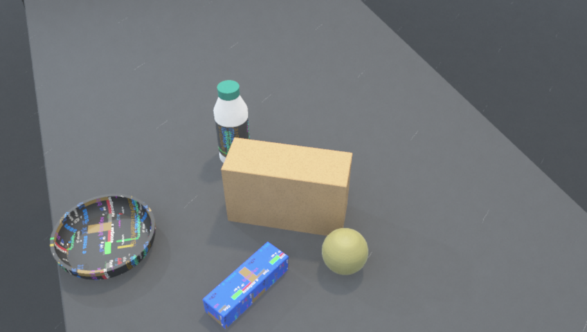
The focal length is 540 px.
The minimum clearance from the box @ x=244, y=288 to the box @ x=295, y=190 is 44 mm.
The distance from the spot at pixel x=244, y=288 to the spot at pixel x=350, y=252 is 130 mm.
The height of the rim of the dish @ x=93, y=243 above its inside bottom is 25 mm.
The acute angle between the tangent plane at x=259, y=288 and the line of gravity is 1 degree.
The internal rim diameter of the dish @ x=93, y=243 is 120 mm.
